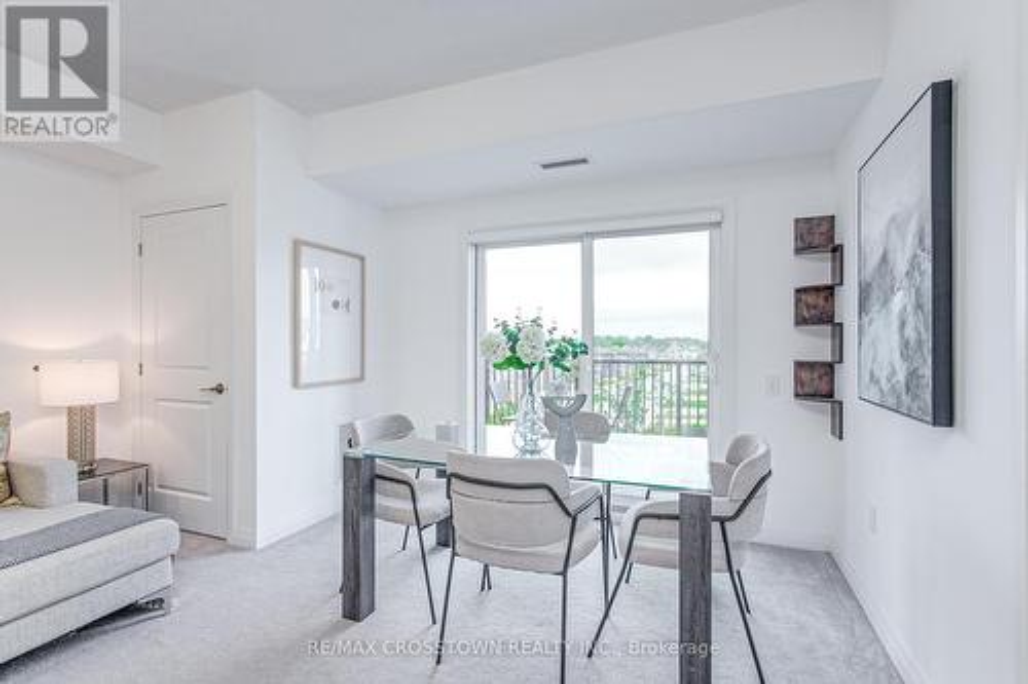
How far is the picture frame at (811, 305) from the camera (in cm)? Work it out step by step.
Edges: (814, 284), (814, 326)
Physical size ≈ 23.6 cm
Apparent size = 326 − 284 = 42 px
Focal length ≈ 530 px
Depth = focal length × physical size ÷ apparent size = 530 × 23.6 ÷ 42 = 297.8 cm
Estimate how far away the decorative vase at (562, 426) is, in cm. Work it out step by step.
Edges: (565, 396), (569, 467)
Physical size ≈ 32.3 cm
Apparent size = √((569 − 565)² + (467 − 396)²) = 71 px
Depth = focal length × physical size ÷ apparent size = 530 × 32.3 ÷ 71 = 241.1 cm
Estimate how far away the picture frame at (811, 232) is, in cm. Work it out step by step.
Edges: (793, 234), (835, 234)
Physical size ≈ 24.0 cm
Apparent size = 835 − 793 = 42 px
Depth = focal length × physical size ÷ apparent size = 530 × 24.0 ÷ 42 = 302.9 cm
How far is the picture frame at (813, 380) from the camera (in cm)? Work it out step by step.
Edges: (792, 380), (835, 380)
Physical size ≈ 24.1 cm
Apparent size = 835 − 792 = 43 px
Depth = focal length × physical size ÷ apparent size = 530 × 24.1 ÷ 43 = 297.0 cm
